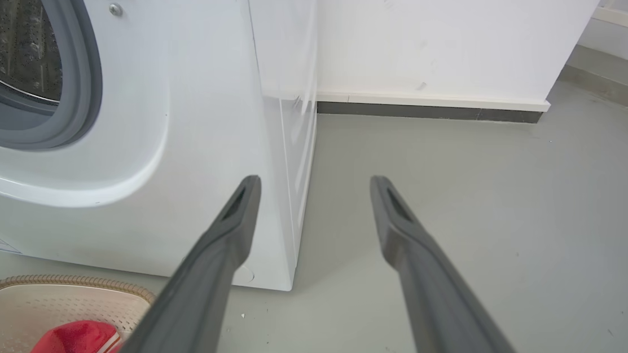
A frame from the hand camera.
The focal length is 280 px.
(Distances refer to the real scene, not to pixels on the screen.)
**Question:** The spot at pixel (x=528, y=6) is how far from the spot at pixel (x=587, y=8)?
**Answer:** 14.1 cm

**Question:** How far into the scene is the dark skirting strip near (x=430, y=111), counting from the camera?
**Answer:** 84.5 cm

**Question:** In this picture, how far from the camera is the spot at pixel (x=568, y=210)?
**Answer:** 61.2 cm

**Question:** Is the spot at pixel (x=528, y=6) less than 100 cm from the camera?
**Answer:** Yes

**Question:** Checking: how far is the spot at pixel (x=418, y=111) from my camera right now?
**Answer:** 85.0 cm

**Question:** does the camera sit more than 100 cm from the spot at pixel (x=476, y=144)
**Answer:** No

